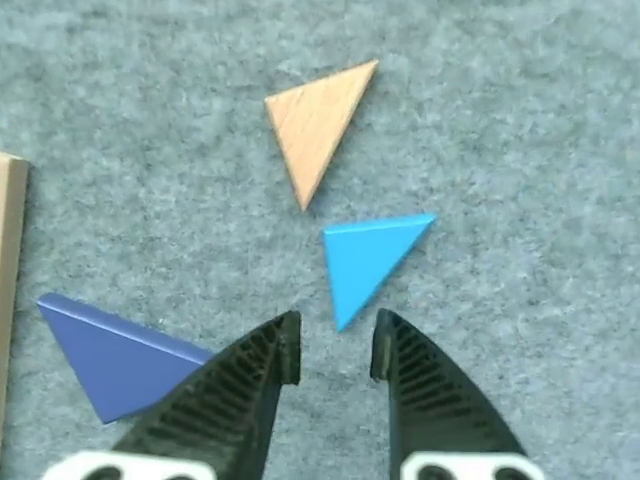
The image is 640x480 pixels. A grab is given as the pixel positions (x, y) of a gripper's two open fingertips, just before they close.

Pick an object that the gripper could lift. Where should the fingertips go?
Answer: [[236, 84], [374, 156]]

